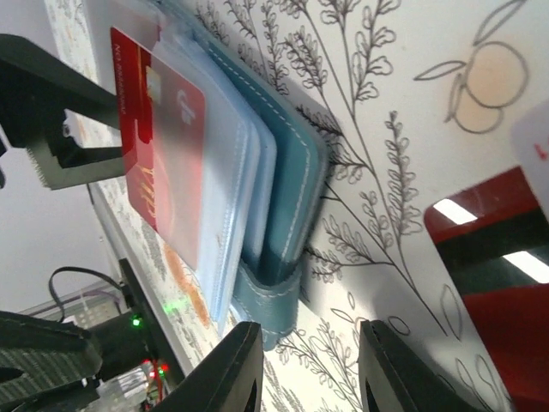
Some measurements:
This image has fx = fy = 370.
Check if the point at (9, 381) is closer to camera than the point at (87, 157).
Yes.
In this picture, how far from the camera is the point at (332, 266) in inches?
4.0
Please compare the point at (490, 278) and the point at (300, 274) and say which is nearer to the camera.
point at (490, 278)
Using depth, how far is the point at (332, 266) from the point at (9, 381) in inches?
3.4
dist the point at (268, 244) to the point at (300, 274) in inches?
0.5
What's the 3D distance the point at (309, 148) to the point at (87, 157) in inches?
5.3
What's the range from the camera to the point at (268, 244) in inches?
4.2
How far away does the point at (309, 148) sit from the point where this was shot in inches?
3.3
